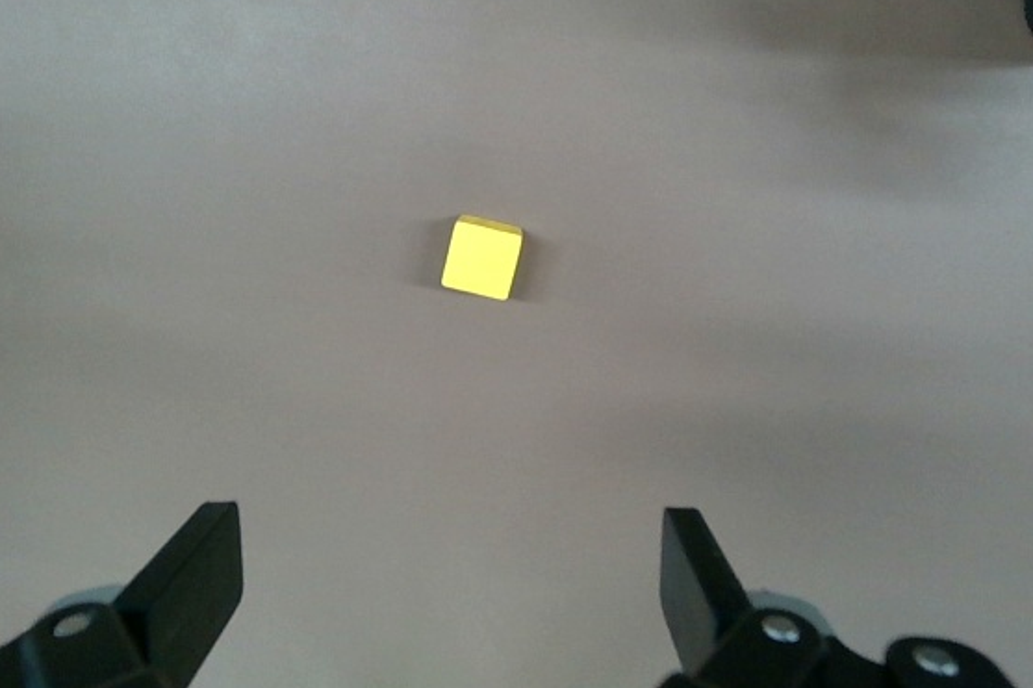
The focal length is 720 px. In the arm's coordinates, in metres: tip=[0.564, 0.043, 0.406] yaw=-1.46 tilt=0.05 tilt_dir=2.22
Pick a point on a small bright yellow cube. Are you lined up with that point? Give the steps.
Small bright yellow cube: at (486, 247)
Where the gripper would land: (506, 276)
Gap right in the image ≈ -0.014 m
Gap up in the image ≈ 0.021 m
Image right, in the arm's axes = (cos(yaw), sin(yaw)) = (cos(-1.46), sin(-1.46)) = (0.111, -0.994)
Image up, in the arm's axes = (-sin(yaw), cos(yaw)) = (0.994, 0.111)
Move = gap right × image right + gap up × image up = -0.014 × (0.111, -0.994) + 0.021 × (0.994, 0.111) = (0.019, 0.016) m
Goal = tip + move = (0.564, 0.043) + (0.019, 0.016) = (0.583, 0.059) m
Distance to move = √(0.019² + 0.016²) = 0.025 m
Lined up (within 0.02 m)? 0.025 ≥ 0.02, so no
